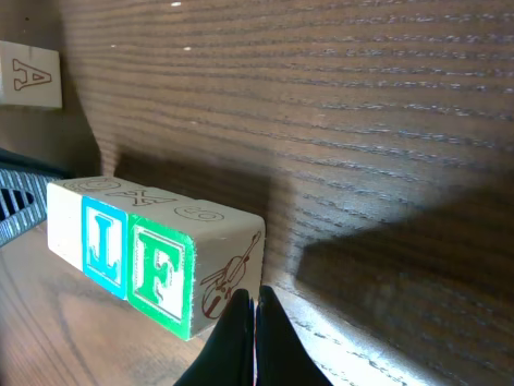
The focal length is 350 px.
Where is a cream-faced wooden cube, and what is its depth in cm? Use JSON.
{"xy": [22, 80], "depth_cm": 17.5}
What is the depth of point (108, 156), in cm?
16.7
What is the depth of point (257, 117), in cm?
10.9
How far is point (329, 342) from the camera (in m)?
0.10
